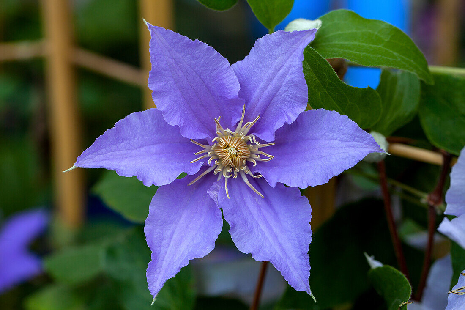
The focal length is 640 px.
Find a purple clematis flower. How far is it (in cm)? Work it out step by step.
Pixel: (230, 152)
Endpoints: (153, 294), (295, 33)
Size in the image = sqrt((295 - 153)**2 + (294 - 33)**2) = 297 px
True size ~ 11.4 cm
Depth = focal length * true size / size in the image = 640 * 11.4 / 297 = 24.6 cm
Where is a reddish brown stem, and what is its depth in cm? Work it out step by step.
Pixel: (432, 221)
Endpoints: (418, 299), (446, 152)
Size in the image = sqrt((446 - 418)**2 + (299 - 152)**2) = 150 px
True size ~ 6.8 cm
Depth = focal length * true size / size in the image = 640 * 6.8 / 150 = 29.0 cm
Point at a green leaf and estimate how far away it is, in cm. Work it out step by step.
Pixel: (343, 257)
Endpoints: (304, 308), (381, 201)
Size in the image = sqrt((381 - 304)**2 + (308 - 201)**2) = 132 px
True size ~ 6.6 cm
Depth = focal length * true size / size in the image = 640 * 6.6 / 132 = 32.0 cm
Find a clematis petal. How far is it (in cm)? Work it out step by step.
Pixel: (315, 149)
Endpoints: (252, 169), (366, 132)
Size in the image = sqrt((366 - 252)**2 + (169 - 132)**2) = 120 px
True size ~ 4.6 cm
Depth = focal length * true size / size in the image = 640 * 4.6 / 120 = 24.5 cm
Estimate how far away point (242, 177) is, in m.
0.262
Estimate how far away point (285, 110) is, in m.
0.249
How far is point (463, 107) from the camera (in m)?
0.285
